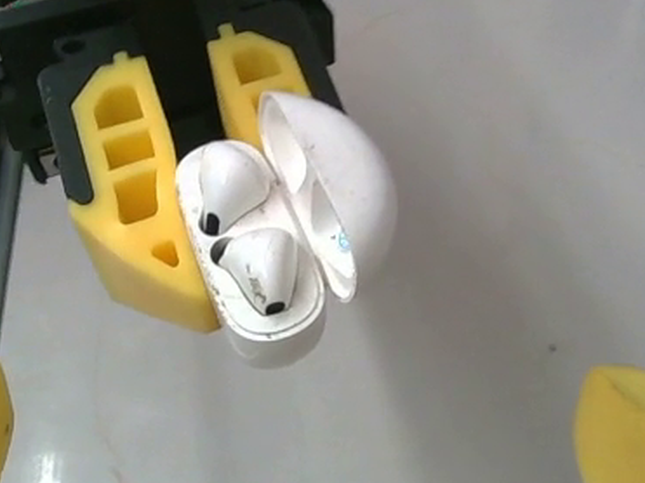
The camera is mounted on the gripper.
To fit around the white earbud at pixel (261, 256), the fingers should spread 1.3 cm.
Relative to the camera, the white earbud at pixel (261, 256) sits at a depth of 12.4 cm.
